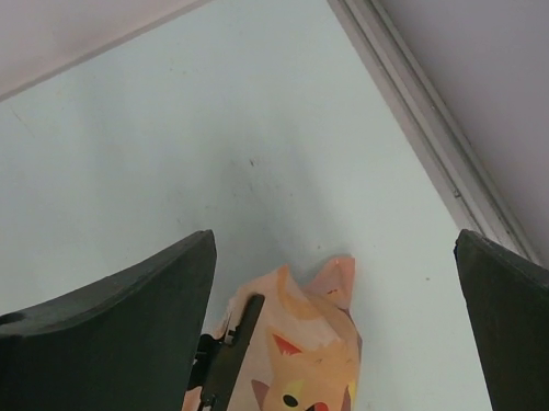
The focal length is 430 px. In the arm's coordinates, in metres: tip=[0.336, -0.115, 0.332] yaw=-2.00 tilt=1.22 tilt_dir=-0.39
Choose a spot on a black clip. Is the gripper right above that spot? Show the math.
Black clip: pixel (219, 357)
Spot straight below the gripper: (372, 305)
Offset right in the picture ≈ -0.094 m
Offset up in the picture ≈ -0.044 m
Picture right, in the arm's axes = (cos(yaw), sin(yaw)) = (cos(-2.00), sin(-2.00)) = (-0.416, -0.909)
Picture up, in the arm's axes = (-sin(yaw), cos(yaw)) = (0.909, -0.416)
Move = offset right × picture right + offset up × picture up = -0.094 × (-0.416, -0.909) + (-0.044) × (0.909, -0.416) = (-0.001, 0.104) m
New position = tip + move = (0.336, -0.115) + (-0.001, 0.104) = (0.335, -0.011) m
Length of the move = √((-0.001)² + 0.104²) = 0.104 m
Lined up (within 0.02 m)? 0.104 ≥ 0.02, so no
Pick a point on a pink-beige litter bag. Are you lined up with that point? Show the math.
Pink-beige litter bag: pixel (293, 399)
Spot straight below the gripper: (372, 305)
Offset right in the picture ≈ -0.057 m
Offset up in the picture ≈ -0.075 m
Picture right, in the arm's axes = (cos(yaw), sin(yaw)) = (cos(-2.00), sin(-2.00)) = (-0.416, -0.909)
Picture up, in the arm's axes = (-sin(yaw), cos(yaw)) = (0.909, -0.416)
Move = offset right × picture right + offset up × picture up = -0.057 × (-0.416, -0.909) + (-0.075) × (0.909, -0.416) = (-0.044, 0.083) m
New position = tip + move = (0.336, -0.115) + (-0.044, 0.083) = (0.292, -0.032) m
Length of the move = √((-0.044)² + 0.083²) = 0.094 m
Lined up (within 0.02 m)? 0.094 ≥ 0.02, so no
